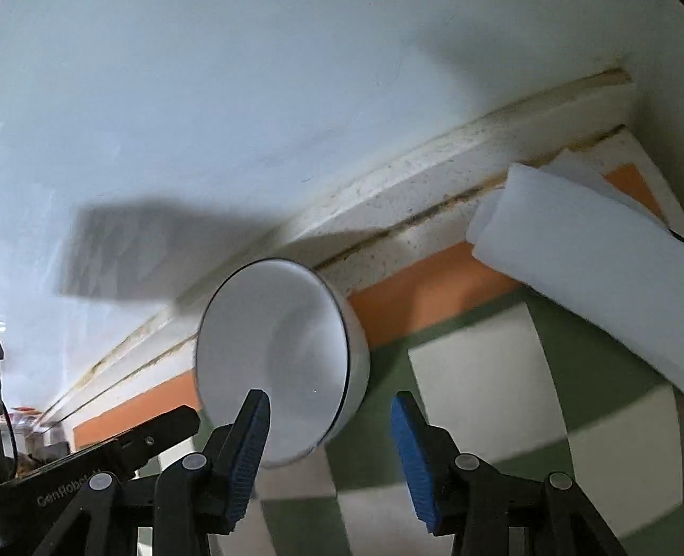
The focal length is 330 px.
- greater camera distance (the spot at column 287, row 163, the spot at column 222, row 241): spot at column 222, row 241
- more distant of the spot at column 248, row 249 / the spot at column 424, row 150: spot at column 248, row 249
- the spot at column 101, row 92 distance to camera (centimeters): 8.4
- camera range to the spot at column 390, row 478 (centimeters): 17.9
